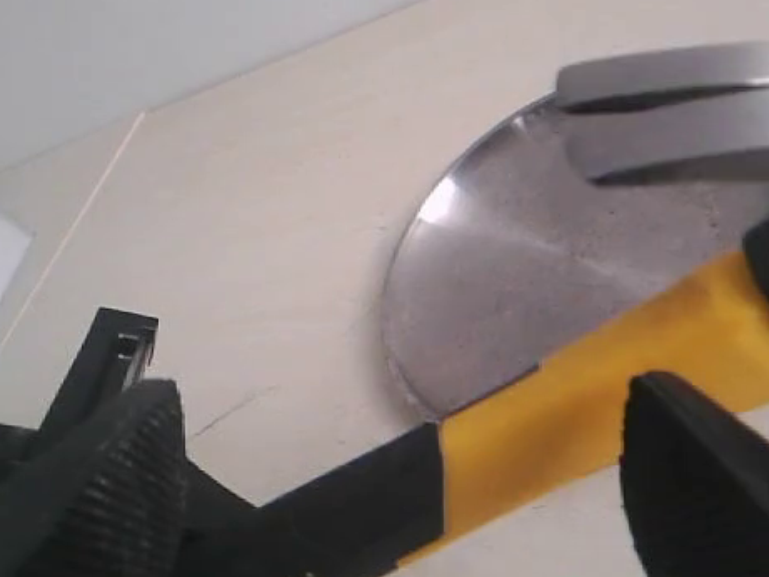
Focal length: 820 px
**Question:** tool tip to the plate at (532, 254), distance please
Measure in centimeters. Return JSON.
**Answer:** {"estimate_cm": 27.7}

